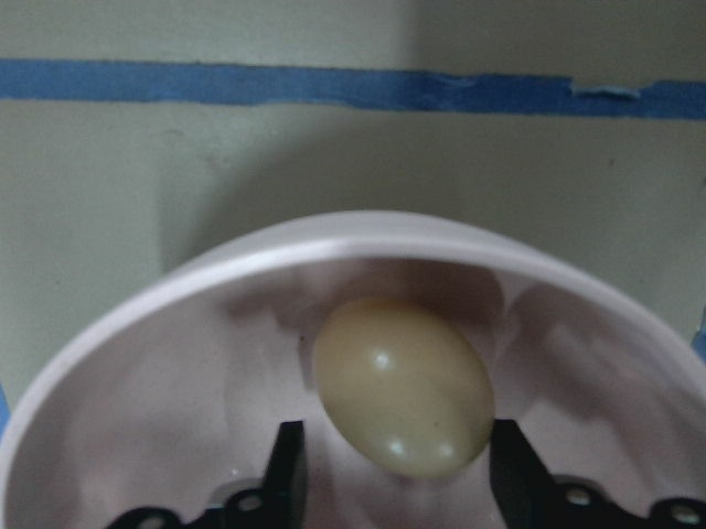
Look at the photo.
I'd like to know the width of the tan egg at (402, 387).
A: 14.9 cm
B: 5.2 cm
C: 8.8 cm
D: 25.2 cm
B
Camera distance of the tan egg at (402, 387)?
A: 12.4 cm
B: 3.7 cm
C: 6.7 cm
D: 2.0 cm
A
